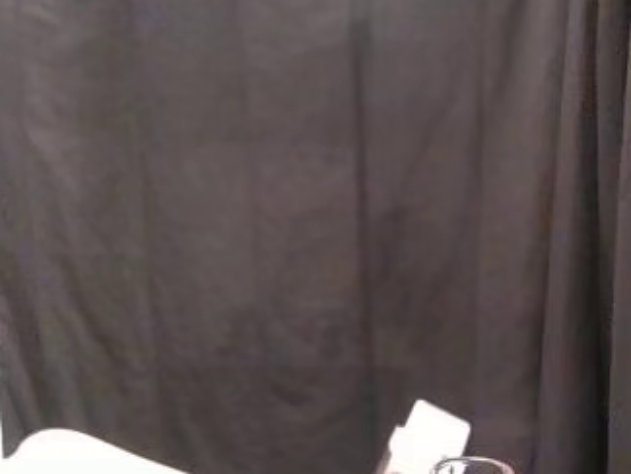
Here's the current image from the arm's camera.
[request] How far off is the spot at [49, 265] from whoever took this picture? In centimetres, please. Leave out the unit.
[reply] 137.1
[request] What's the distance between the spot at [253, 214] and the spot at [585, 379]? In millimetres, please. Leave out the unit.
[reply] 586
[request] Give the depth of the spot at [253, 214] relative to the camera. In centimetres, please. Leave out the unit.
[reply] 126.2
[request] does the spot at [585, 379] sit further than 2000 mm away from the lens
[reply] no
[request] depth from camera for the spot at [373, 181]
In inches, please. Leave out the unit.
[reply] 47.4
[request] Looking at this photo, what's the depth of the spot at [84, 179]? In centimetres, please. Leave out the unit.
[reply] 133.7
